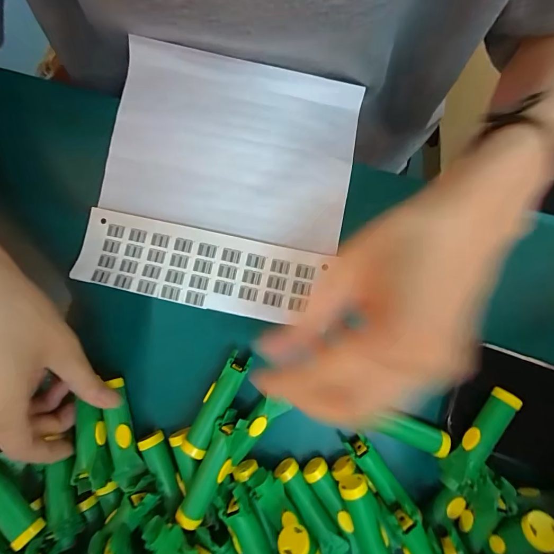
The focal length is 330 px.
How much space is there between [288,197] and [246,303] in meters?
0.10

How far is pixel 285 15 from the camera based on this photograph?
20.7 centimetres

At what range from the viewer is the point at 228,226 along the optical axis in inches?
10.96

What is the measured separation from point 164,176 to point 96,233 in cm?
7.5

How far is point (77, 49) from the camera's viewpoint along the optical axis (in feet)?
0.97

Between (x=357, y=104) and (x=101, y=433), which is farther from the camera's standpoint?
(x=357, y=104)

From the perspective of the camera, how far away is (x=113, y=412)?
0.26m

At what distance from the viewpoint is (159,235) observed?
27.2 cm

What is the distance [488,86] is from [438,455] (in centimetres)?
52.5

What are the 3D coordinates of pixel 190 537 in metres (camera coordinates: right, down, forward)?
(-0.060, 0.183, 0.235)

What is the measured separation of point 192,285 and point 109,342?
0.09 metres

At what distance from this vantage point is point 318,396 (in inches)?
6.61

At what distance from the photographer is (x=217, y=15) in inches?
8.59

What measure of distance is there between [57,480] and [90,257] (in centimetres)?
17.0

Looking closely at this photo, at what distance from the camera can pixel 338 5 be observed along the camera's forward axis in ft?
0.65

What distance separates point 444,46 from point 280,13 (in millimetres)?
130

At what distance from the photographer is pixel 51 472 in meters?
0.25

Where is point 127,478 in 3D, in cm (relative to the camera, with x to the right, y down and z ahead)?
(-11.1, 15.0, 24.9)

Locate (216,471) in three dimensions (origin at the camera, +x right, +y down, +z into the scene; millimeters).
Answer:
(-44, 140, 242)

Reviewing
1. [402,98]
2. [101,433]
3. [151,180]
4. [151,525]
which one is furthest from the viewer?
[402,98]

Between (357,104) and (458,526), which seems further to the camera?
(357,104)

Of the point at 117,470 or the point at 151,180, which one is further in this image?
the point at 151,180

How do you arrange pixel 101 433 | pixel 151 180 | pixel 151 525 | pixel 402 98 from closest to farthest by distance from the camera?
pixel 151 525 → pixel 101 433 → pixel 151 180 → pixel 402 98
